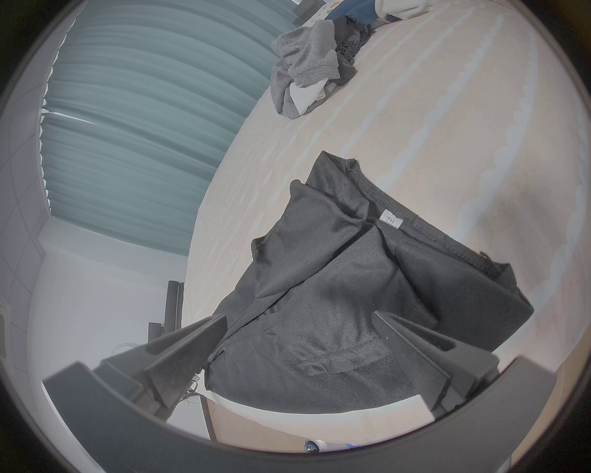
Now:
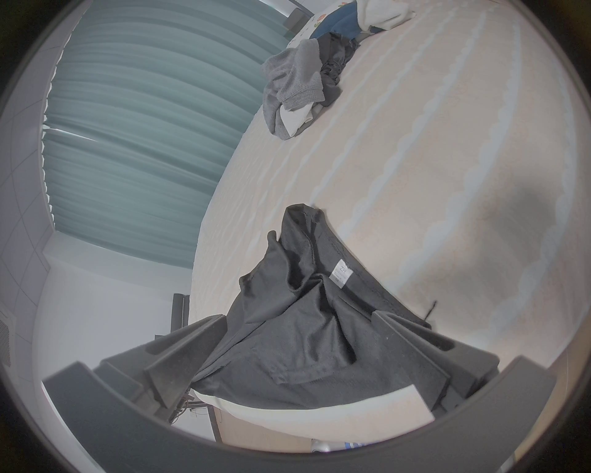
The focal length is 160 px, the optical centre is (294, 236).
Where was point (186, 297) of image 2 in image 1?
[181, 284]
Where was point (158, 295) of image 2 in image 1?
[153, 282]
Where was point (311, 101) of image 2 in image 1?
[326, 77]
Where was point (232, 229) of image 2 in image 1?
[231, 212]
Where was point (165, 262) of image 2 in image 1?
[161, 249]
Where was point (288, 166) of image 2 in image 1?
[296, 143]
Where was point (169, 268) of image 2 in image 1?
[165, 254]
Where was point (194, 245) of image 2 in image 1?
[191, 232]
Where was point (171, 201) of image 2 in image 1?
[169, 186]
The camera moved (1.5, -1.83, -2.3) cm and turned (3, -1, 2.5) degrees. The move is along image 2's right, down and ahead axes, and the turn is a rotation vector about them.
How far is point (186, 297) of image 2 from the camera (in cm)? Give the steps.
In image 1: (181, 284)
Lens distortion: too large to triangulate
Depth: about 207.1 cm
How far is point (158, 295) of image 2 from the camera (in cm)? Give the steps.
In image 1: (153, 282)
Lens distortion: too large to triangulate
Depth: about 188.0 cm
